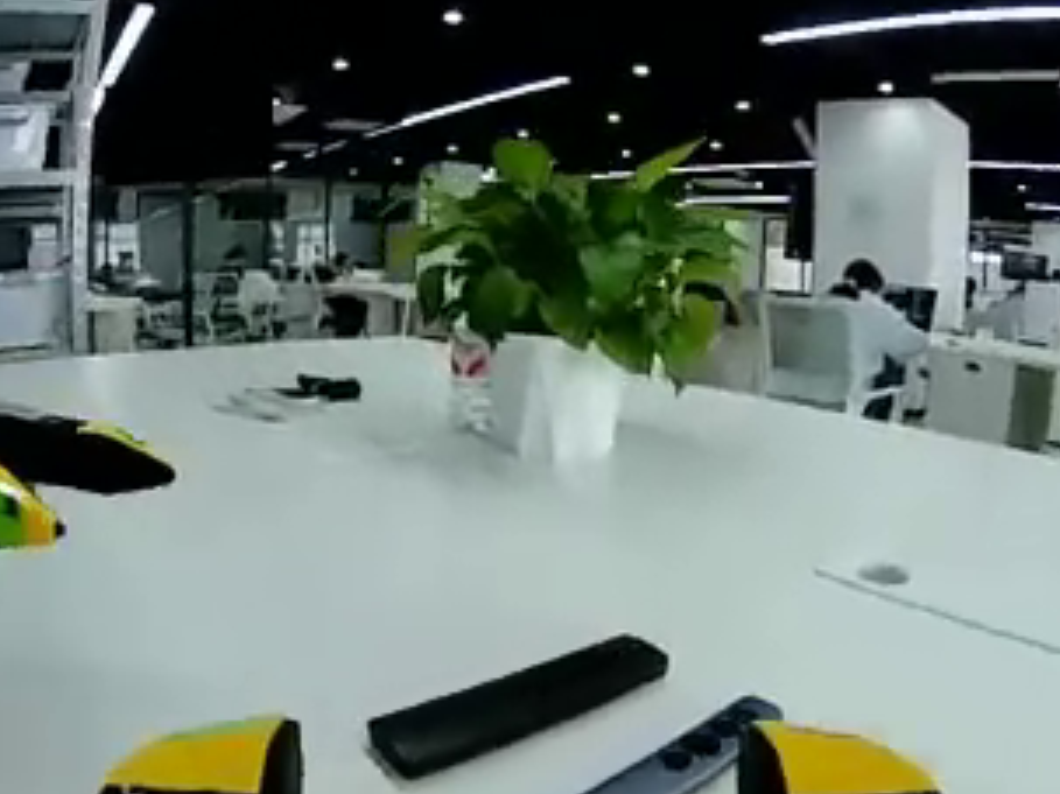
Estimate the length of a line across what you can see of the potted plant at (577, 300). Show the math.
Actual span: about 32.7 cm
Opposite edges: (421, 300), (718, 300)
Apparent span = 718 - 421 = 297 px
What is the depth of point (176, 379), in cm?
125.1
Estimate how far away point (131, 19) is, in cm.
385.9
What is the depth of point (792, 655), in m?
0.367
